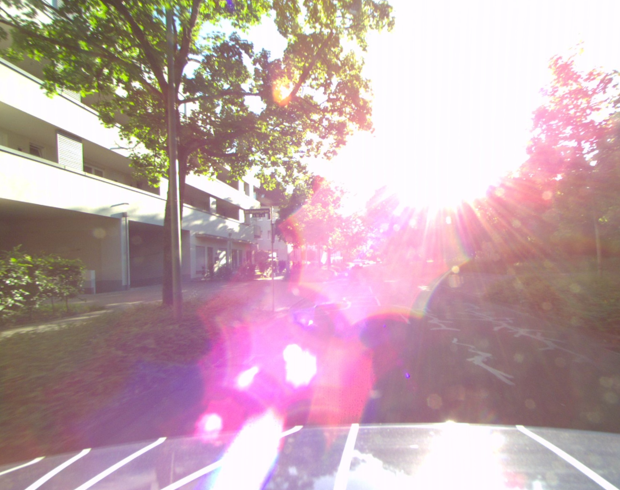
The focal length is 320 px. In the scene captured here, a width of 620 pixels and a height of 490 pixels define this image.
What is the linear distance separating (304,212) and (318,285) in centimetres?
561

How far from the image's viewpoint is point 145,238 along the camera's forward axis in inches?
962

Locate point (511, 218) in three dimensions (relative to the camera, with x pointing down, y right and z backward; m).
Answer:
(-2.33, 17.72, -26.06)

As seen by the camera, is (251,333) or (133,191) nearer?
(251,333)

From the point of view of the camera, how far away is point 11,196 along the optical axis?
41.7 feet

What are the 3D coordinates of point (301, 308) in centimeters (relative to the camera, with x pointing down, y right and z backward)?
(227, -21, -1153)

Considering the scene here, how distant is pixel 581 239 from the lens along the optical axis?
923 inches

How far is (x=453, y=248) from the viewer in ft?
141

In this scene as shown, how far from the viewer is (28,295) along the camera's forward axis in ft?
31.8

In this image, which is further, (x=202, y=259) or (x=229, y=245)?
(x=229, y=245)

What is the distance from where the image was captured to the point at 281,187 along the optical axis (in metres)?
11.9

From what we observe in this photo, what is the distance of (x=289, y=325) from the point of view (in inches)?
337

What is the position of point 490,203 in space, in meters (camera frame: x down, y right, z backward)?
(-4.08, 17.61, -29.28)

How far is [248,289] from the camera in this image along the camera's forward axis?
1851 centimetres

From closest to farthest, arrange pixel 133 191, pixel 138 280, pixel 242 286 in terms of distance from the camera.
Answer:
pixel 133 191, pixel 242 286, pixel 138 280

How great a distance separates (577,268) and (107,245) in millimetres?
29081

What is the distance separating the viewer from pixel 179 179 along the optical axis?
288 inches

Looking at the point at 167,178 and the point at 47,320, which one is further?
the point at 47,320

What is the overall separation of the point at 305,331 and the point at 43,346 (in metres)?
4.50

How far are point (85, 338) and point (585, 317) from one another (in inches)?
379

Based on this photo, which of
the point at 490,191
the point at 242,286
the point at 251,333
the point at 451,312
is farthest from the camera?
the point at 490,191

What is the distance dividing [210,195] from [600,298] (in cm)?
2582

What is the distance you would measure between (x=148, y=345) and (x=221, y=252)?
80.2 ft
